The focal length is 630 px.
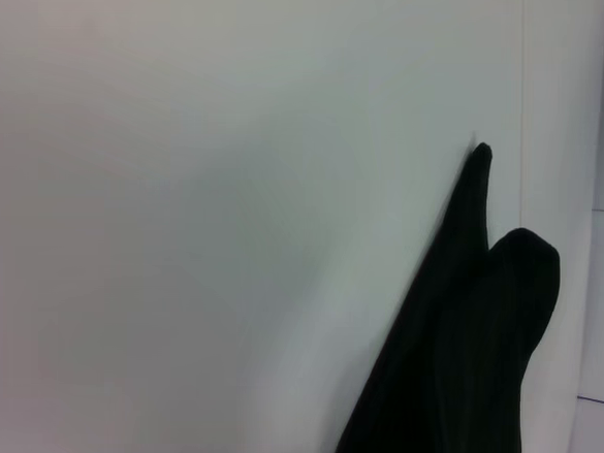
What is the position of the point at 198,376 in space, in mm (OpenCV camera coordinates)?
(-20, 29, 120)

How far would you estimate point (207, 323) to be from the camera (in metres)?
0.121

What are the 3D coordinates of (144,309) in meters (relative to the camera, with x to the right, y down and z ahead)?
(-0.026, 0.014, 0.104)

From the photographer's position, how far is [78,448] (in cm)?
9.5

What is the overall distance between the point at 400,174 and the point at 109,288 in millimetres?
133

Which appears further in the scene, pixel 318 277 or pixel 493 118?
pixel 493 118

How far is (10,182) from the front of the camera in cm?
8.0

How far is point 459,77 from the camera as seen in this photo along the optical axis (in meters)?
0.266

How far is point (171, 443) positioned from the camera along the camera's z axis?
11.5cm

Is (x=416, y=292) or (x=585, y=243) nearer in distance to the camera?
(x=416, y=292)

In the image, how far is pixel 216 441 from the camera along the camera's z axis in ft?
0.419

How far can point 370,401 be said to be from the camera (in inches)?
8.26

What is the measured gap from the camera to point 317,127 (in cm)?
15.4

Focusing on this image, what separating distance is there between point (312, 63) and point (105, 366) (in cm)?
8.5

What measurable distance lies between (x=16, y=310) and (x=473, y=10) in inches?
9.55

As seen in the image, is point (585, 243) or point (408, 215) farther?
point (585, 243)

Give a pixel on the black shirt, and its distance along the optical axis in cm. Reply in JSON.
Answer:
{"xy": [457, 374], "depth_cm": 24.4}

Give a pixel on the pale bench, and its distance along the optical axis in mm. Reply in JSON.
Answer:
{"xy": [180, 240], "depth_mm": 111}
